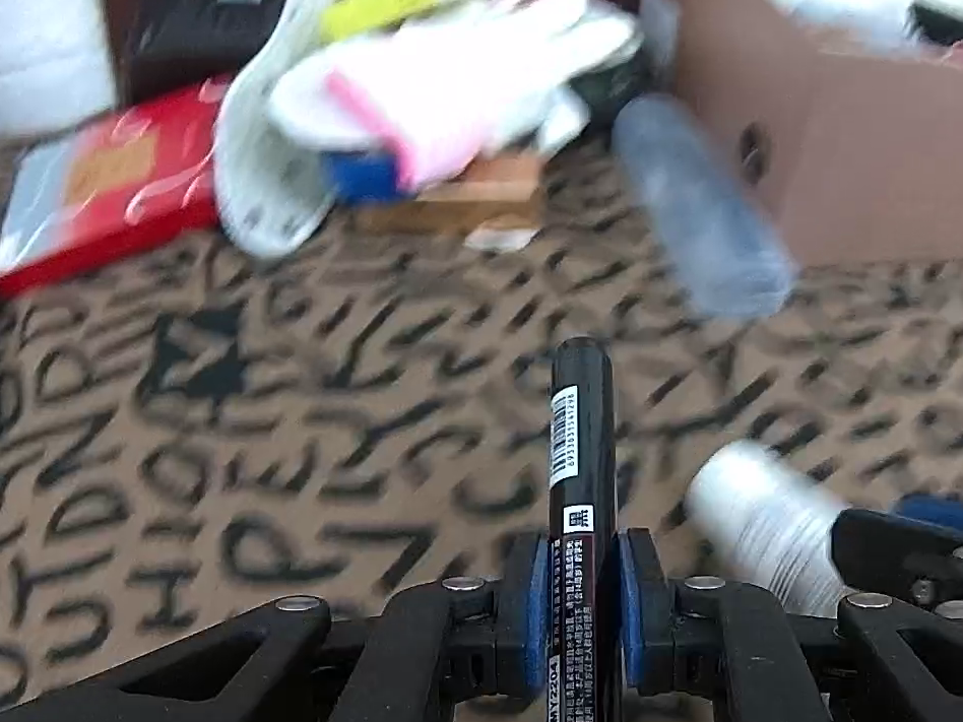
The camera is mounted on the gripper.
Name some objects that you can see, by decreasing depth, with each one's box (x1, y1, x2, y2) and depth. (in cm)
brown cardboard box: [351, 153, 544, 235]; 32.7 cm
clear plastic bottle: [614, 94, 797, 318]; 30.8 cm
white plastic cylinder: [687, 441, 850, 617]; 19.8 cm

